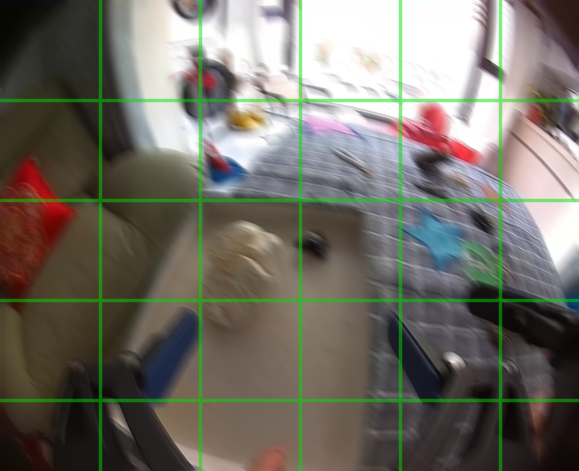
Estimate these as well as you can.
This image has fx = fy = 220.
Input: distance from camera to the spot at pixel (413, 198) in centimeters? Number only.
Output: 34.1
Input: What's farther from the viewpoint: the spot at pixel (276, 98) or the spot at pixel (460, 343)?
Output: spot at pixel (276, 98)
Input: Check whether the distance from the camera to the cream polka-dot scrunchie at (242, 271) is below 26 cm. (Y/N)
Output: Y
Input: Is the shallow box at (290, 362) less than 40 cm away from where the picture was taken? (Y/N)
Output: Y
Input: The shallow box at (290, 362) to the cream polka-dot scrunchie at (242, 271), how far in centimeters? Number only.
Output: 9.1
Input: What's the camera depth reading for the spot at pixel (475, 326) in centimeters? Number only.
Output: 19.6
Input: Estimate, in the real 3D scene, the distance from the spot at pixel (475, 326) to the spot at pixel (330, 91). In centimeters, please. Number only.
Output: 173.5
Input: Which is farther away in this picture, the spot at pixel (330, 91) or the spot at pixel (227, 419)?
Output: spot at pixel (330, 91)
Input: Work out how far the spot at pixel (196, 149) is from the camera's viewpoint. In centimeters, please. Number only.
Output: 122.3
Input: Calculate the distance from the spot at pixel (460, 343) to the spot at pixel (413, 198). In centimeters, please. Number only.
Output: 25.0
